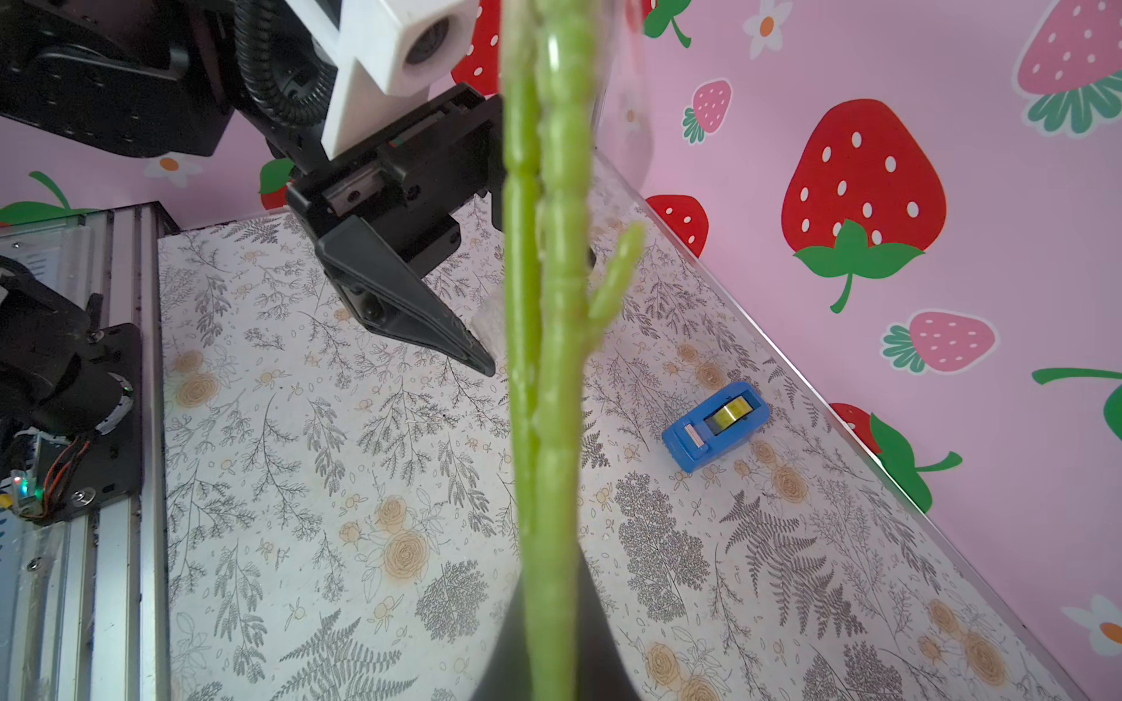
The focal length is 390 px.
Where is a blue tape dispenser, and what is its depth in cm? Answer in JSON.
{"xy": [734, 412], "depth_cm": 44.2}
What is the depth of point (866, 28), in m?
0.405
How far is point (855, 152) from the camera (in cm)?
44.5
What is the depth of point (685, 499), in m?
0.441
